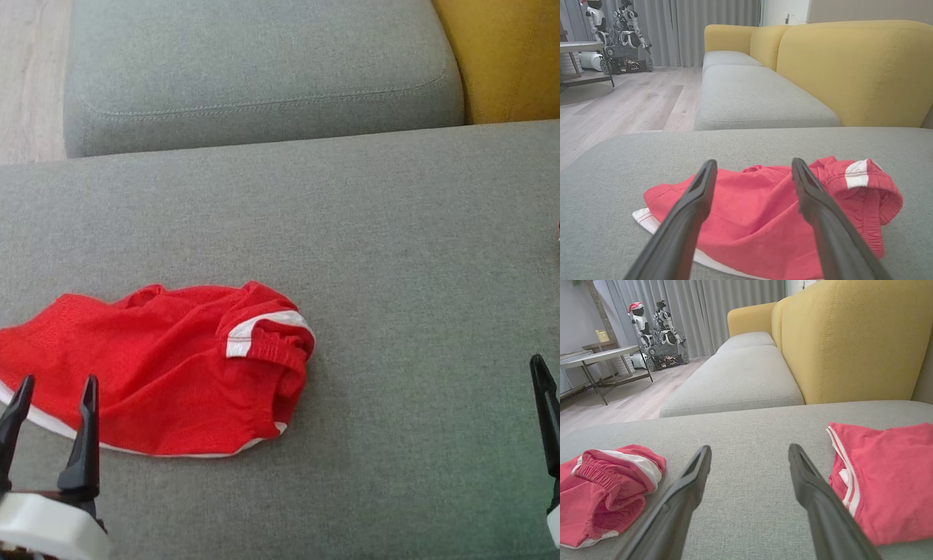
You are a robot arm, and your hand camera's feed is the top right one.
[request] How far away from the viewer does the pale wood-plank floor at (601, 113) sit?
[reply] Its depth is about 152.0 cm.
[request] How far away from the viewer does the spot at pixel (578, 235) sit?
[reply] Its depth is about 22.7 cm.
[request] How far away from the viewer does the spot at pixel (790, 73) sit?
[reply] Its depth is about 131.5 cm.
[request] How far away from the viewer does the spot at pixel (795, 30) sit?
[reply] Its depth is about 130.0 cm.
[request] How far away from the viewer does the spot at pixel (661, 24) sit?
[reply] Its depth is about 323.0 cm.
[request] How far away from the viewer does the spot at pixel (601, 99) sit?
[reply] Its depth is about 179.1 cm.
